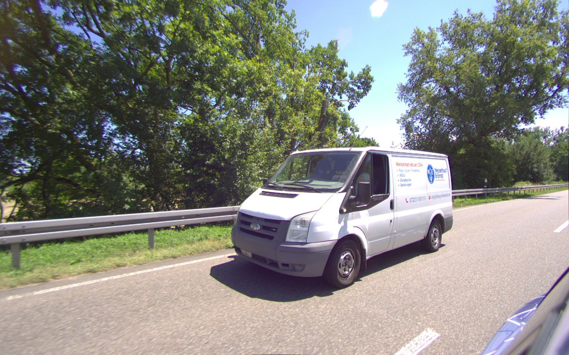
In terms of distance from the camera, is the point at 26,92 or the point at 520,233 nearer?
the point at 520,233

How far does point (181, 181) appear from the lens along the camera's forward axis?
1023 centimetres

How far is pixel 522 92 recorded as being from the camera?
2420 centimetres

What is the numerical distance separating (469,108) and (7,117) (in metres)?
29.8

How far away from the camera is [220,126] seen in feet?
34.3

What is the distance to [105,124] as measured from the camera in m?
9.86

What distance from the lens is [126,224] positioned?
552 cm

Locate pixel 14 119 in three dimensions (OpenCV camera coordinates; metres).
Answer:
(-10.14, -1.99, 11.23)

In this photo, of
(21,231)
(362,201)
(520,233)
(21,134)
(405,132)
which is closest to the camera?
(362,201)

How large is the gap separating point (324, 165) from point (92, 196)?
294 inches

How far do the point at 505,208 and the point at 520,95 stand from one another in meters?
16.1

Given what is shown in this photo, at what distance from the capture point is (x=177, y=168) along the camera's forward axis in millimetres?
10829

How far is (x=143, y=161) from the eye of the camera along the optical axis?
1016 cm

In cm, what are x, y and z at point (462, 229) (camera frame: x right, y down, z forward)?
(497, 145, 802)

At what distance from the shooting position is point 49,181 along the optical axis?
38.2ft

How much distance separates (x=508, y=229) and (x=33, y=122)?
16.8m

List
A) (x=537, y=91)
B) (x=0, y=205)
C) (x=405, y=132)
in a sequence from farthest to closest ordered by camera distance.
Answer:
(x=405, y=132) → (x=537, y=91) → (x=0, y=205)

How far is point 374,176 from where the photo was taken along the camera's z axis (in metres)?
4.95

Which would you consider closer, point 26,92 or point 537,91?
point 26,92

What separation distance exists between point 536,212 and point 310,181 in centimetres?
1196

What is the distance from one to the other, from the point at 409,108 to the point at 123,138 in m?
32.2

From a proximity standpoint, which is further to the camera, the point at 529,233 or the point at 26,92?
the point at 26,92

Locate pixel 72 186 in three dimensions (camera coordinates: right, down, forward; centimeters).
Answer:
(-954, 53, 1347)
